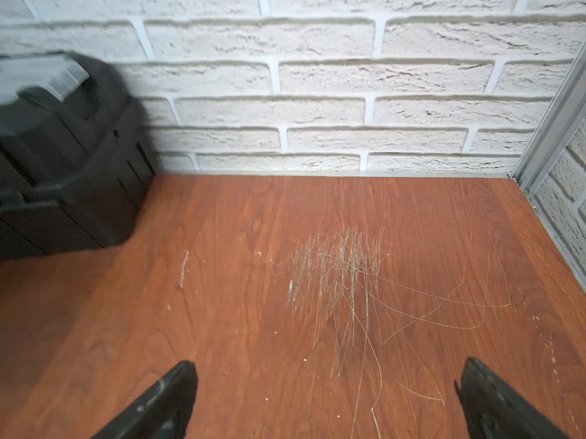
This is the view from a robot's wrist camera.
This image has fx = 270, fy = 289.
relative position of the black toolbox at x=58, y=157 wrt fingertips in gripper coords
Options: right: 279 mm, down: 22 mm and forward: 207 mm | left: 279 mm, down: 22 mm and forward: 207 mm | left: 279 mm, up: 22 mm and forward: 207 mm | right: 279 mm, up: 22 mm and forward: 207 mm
left: 279 mm, up: 22 mm and forward: 207 mm
